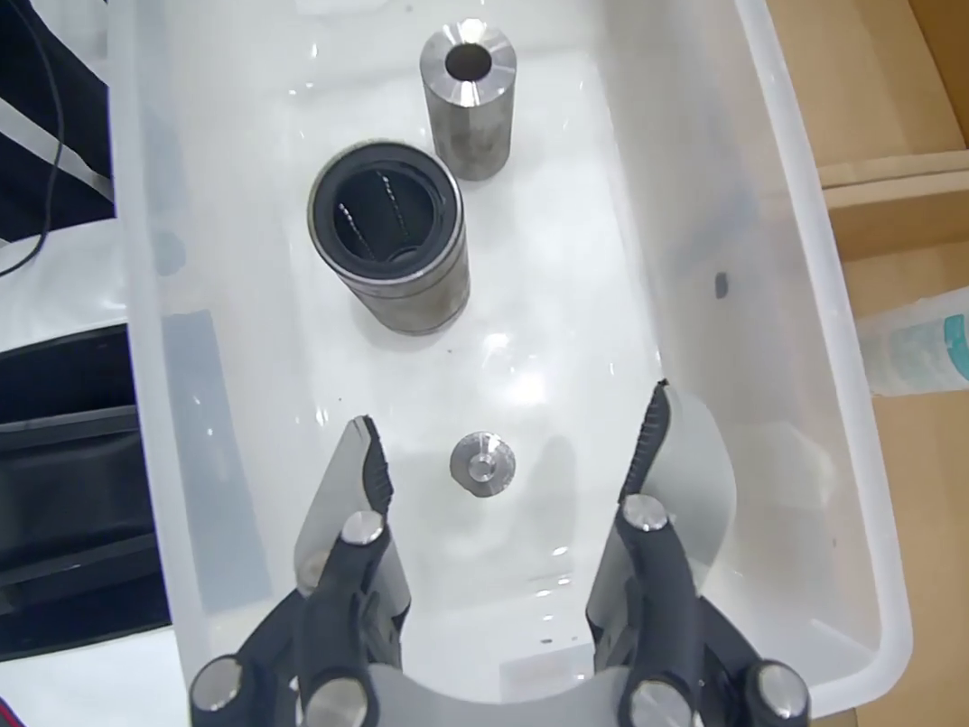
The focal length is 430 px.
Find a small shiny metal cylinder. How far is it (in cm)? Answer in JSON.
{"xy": [466, 60], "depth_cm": 16.7}
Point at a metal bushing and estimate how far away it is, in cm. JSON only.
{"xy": [386, 209], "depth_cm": 16.2}
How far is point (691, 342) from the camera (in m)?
0.192
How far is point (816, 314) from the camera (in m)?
0.121
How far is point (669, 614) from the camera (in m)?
0.070
